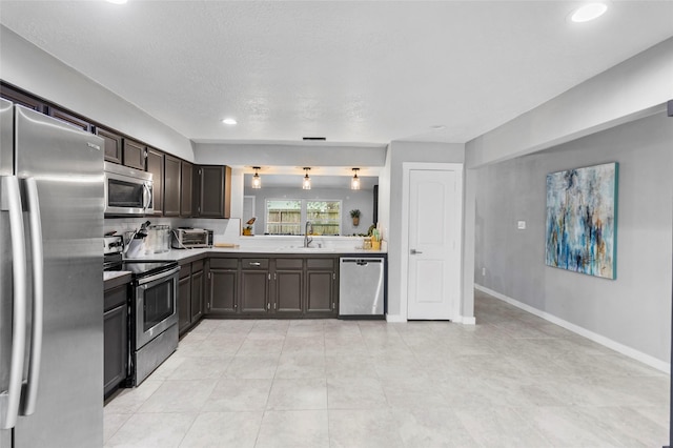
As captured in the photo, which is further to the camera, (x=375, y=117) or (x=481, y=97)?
(x=375, y=117)

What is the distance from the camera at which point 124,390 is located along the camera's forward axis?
8.84 ft

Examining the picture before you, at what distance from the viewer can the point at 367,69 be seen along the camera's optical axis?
7.90ft

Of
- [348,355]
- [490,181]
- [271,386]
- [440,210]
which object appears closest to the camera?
[271,386]

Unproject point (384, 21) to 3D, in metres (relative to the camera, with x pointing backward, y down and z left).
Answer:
(-1.84, -1.06, -0.25)

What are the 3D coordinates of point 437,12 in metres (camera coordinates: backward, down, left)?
(-1.75, -1.06, -0.51)

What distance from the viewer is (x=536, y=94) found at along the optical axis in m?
2.81

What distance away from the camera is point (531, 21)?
6.01 feet

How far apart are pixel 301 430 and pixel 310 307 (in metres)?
2.48

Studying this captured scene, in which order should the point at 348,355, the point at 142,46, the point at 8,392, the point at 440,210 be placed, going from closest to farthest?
the point at 8,392
the point at 142,46
the point at 348,355
the point at 440,210

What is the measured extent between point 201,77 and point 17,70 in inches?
41.1

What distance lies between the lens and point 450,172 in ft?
15.3

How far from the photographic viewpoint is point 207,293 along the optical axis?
15.1ft

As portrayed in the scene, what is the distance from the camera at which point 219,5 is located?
1726mm

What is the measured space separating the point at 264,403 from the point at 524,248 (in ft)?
14.4

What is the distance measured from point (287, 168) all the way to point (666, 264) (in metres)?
4.45

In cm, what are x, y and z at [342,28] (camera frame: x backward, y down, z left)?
(-192, -107, -3)

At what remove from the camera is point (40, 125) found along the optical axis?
1204 mm

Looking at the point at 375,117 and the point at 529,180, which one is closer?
the point at 375,117

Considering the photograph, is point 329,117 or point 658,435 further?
point 329,117

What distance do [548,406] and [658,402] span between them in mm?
866

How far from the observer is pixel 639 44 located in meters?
2.04

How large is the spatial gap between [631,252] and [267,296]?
4.09 metres
